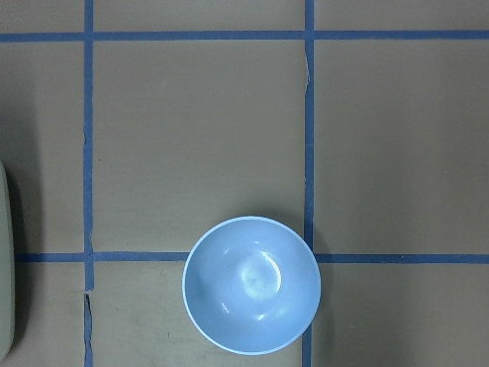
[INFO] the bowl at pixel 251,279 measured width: 13.8 cm
